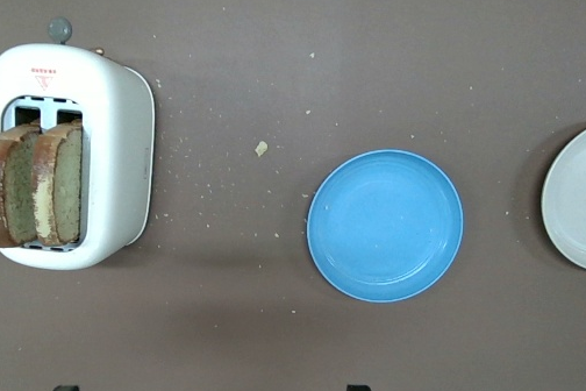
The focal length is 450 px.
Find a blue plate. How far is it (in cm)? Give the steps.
Location: (385, 222)
Endpoints: (308, 225), (462, 225)
Apparent size = 462 − 308 = 154 px
Actual size ≈ 19.5 cm
Depth = focal length × actual size ÷ apparent size = 450 × 19.5 ÷ 154 = 57.0 cm
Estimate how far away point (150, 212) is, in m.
0.606
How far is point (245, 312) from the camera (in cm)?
62.6
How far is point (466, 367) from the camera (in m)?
0.627
